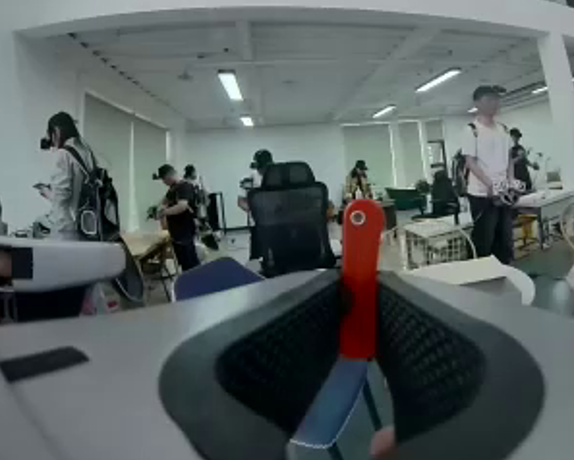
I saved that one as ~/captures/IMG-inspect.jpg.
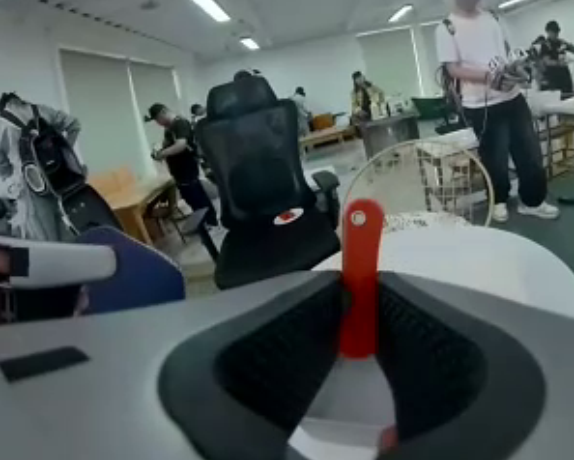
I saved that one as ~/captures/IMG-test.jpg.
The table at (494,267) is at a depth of 1.1 feet.
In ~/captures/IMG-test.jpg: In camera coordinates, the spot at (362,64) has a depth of 14.7 feet.
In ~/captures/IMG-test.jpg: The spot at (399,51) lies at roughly 14.0 feet from the camera.
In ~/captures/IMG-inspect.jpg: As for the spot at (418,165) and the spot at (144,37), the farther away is the spot at (418,165).
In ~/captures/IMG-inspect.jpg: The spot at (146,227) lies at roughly 18.5 feet from the camera.
